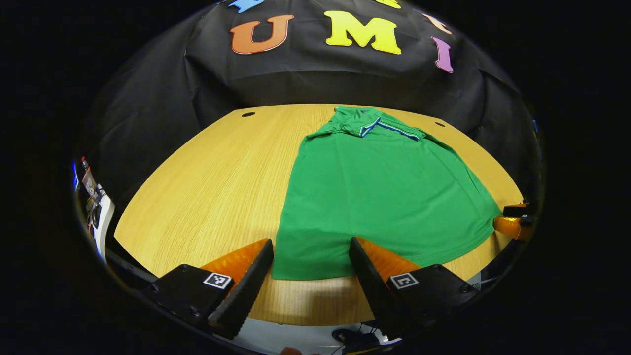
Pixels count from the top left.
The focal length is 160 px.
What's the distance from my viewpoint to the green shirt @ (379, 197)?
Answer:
18.7 cm.
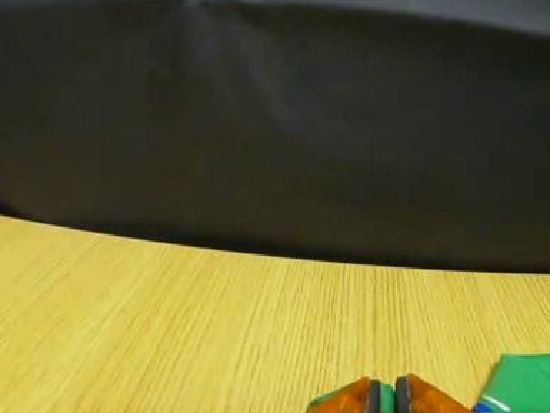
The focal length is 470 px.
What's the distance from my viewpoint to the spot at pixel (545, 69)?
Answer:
21.2 cm.
